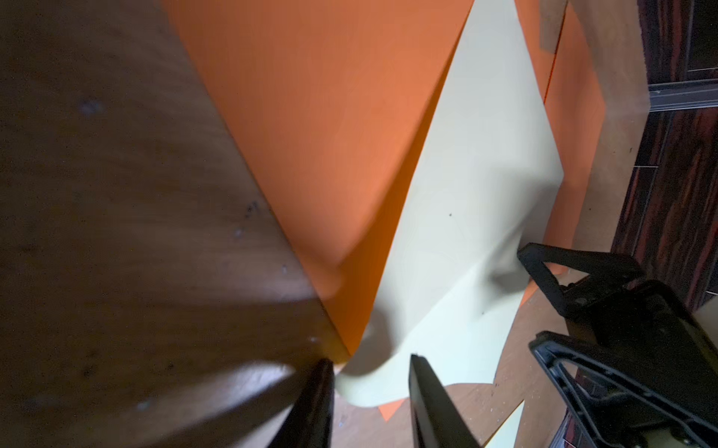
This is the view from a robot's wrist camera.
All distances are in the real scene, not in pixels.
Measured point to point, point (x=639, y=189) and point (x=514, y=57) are 0.709 meters apart.
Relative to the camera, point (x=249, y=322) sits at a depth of 0.076 meters.
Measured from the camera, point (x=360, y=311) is 0.104 meters away.
